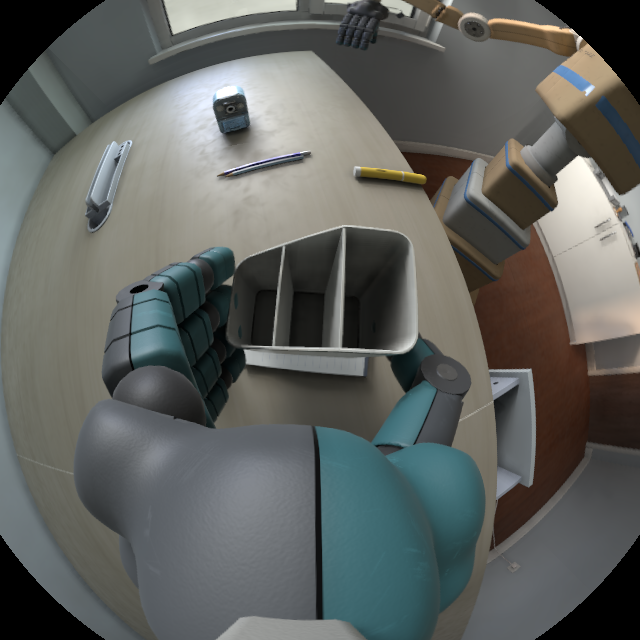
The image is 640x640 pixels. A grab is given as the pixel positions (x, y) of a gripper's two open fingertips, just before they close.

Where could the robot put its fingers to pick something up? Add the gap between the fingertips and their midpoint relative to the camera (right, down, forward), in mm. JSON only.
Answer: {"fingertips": [[374, 187], [385, 167]], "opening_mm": 58, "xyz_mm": [95, -226, 311]}

